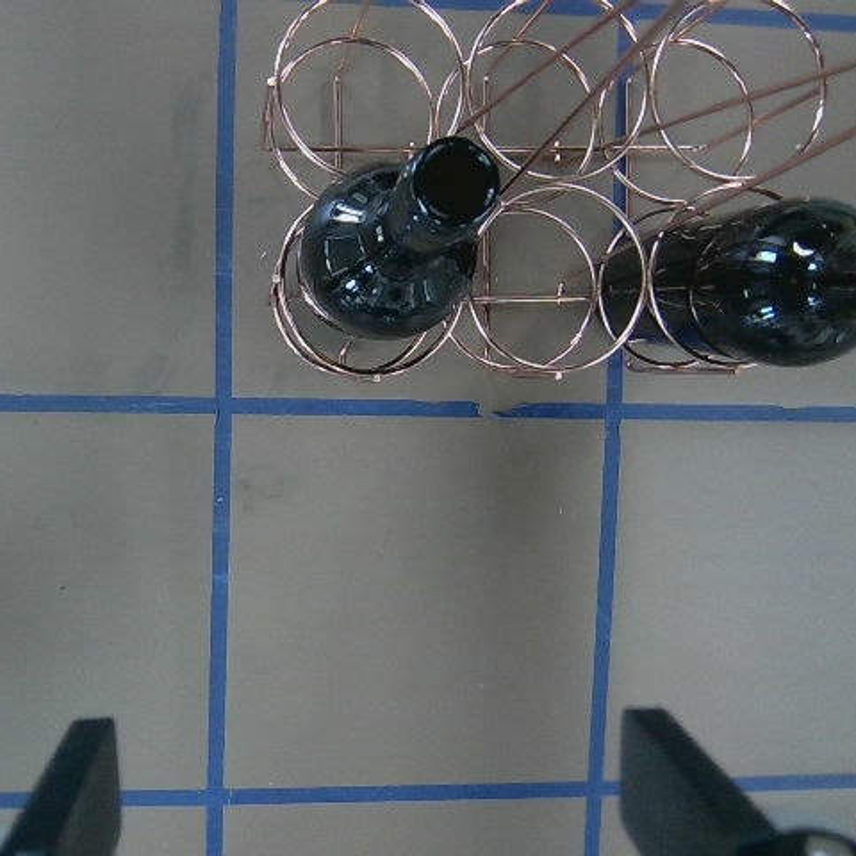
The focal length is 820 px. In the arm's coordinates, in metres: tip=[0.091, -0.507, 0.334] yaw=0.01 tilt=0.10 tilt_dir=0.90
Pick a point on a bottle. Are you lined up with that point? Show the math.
Bottle: at (387, 257)
Spot straight below the gripper: (288, 519)
Offset right in the picture ≈ 0.028 m
Offset up in the picture ≈ 0.118 m
Picture right, in the arm's axes = (cos(yaw), sin(yaw)) = (cos(0.01), sin(0.01)) = (1.000, 0.010)
Picture up, in the arm's axes = (-sin(yaw), cos(yaw)) = (-0.010, 1.000)
Move = offset right · picture right + offset up · picture up = 0.028 · (1.000, 0.010) + 0.118 · (-0.010, 1.000) = (0.027, 0.118) m
Target = tip + move = (0.091, -0.507) + (0.027, 0.118) = (0.118, -0.389) m
Length of the move = √(0.027² + 0.118²) = 0.121 m
Lined up (within 0.02 m)? 0.121 ≥ 0.02, so no
